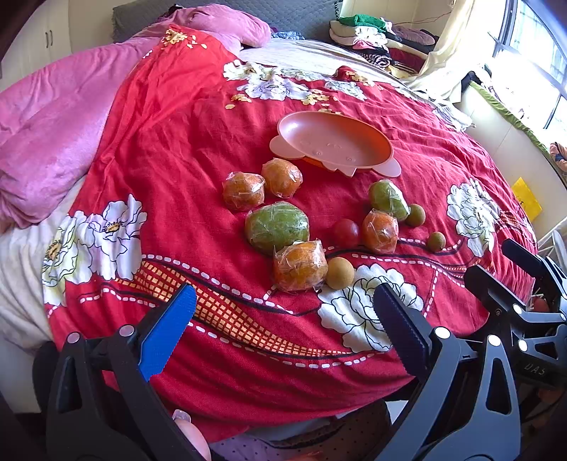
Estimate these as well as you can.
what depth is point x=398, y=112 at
~0.376 m.
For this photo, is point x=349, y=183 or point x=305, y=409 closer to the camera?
Point x=305, y=409.
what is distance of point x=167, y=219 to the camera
~0.179 m.
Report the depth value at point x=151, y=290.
~0.151 m.
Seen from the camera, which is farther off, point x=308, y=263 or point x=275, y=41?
Point x=275, y=41.
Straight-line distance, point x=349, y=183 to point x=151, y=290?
~0.231 m.
